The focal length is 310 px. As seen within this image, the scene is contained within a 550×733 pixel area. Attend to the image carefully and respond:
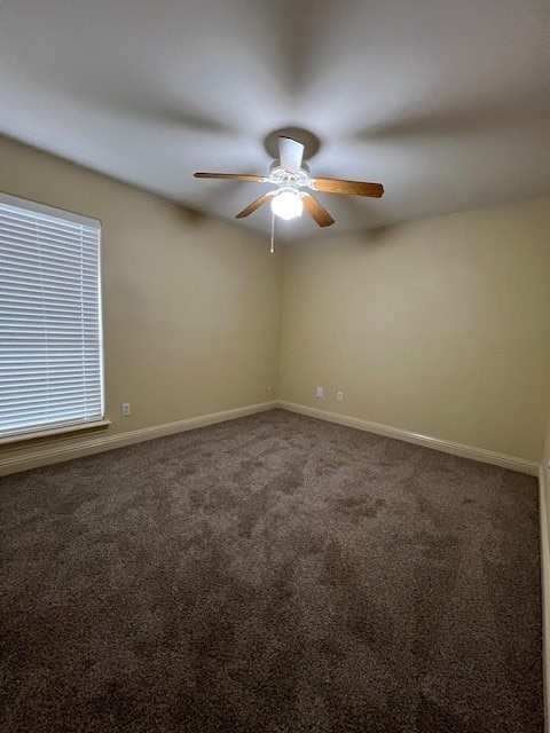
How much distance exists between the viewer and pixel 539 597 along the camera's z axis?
140cm

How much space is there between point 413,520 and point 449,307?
82.0 inches

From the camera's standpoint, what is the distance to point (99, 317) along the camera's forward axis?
2670 mm

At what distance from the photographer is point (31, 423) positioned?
7.84 ft

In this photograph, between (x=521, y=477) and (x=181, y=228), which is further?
(x=181, y=228)

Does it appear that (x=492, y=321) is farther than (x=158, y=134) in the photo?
Yes

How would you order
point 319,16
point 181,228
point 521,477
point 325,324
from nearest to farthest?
point 319,16 < point 521,477 < point 181,228 < point 325,324

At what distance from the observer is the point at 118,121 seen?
1.84 meters

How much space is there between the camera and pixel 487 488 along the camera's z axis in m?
2.42

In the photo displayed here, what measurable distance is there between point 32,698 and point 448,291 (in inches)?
145

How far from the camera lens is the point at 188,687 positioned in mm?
982

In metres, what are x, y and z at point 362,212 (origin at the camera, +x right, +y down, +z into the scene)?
(0.86, -1.51, 3.00)

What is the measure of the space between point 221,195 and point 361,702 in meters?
3.26

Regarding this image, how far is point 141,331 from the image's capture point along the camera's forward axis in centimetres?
296

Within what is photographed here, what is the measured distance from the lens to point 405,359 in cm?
334

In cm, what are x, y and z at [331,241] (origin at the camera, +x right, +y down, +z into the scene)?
(71, -157, 381)

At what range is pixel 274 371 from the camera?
4441 mm

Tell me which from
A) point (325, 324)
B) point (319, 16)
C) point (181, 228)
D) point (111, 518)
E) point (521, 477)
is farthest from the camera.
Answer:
point (325, 324)

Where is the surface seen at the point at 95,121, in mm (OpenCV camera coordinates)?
(-1094, -1492, 1862)

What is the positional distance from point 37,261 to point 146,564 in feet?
7.39

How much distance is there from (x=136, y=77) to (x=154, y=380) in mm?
2318

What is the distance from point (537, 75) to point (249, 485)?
2746mm

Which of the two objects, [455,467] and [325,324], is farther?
[325,324]
